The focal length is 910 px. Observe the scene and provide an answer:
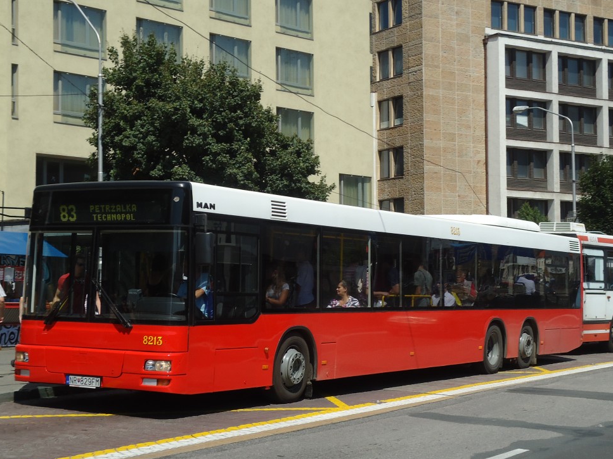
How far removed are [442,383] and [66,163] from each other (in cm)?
2427

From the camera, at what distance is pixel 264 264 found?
37.8ft

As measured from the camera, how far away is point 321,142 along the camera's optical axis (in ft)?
144

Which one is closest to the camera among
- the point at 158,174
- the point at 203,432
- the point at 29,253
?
the point at 203,432

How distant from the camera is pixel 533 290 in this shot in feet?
60.7

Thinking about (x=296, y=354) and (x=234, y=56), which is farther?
(x=234, y=56)

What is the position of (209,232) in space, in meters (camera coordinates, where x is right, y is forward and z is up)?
(-1.13, 10.56, -0.04)

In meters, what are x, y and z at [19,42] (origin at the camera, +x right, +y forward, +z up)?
(-10.79, 34.23, 7.05)

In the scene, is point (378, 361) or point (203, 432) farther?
point (378, 361)

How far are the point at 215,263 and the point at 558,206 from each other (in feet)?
170

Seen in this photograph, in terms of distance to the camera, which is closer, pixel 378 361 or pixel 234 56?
pixel 378 361

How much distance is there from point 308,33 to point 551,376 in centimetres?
3019

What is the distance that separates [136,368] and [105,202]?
2.01 metres

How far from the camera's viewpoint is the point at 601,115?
61.8 meters

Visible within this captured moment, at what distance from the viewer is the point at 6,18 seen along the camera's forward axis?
33.8 m

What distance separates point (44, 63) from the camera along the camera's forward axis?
114 ft

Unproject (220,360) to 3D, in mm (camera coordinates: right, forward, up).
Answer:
(-1009, 10719, -1547)

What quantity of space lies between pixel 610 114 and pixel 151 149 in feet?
144

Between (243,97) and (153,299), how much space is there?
18606 mm

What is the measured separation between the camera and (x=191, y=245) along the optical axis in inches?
408

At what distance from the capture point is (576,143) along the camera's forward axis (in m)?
61.1

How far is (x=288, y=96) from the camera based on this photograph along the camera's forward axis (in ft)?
140

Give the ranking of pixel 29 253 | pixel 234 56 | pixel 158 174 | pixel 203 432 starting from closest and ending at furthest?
pixel 203 432
pixel 29 253
pixel 158 174
pixel 234 56
